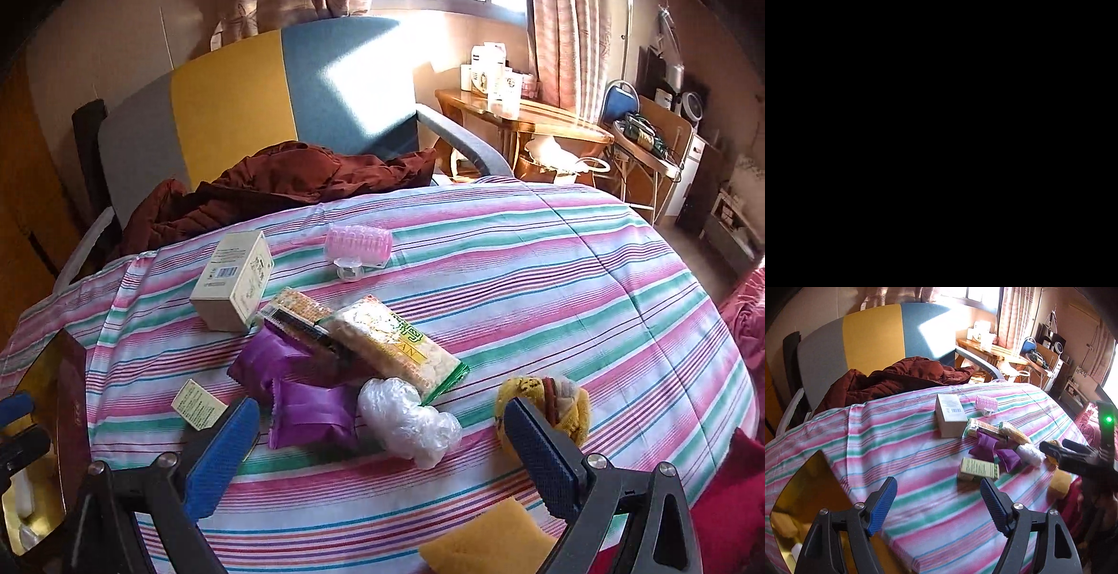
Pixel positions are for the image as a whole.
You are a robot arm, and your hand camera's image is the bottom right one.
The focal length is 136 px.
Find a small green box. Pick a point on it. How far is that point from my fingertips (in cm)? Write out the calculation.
Where the fingertips would meet: pixel (938, 476), depth ≈ 13.1 cm
Small green box: pixel (978, 470), depth ≈ 22.3 cm
Ahead = object depth - fingertip depth = 22.3 - 13.1 = 9.2 cm
Right of the fingertips ≈ 6.8 cm
Down from the fingertips ≈ 1.6 cm
Straight-line distance = √(ahead² + right² + down²) = √(9.2² + 6.8² + 1.6²) = 11.6 cm
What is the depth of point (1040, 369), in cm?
113.8
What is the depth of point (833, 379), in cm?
60.8
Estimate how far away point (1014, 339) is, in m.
0.95
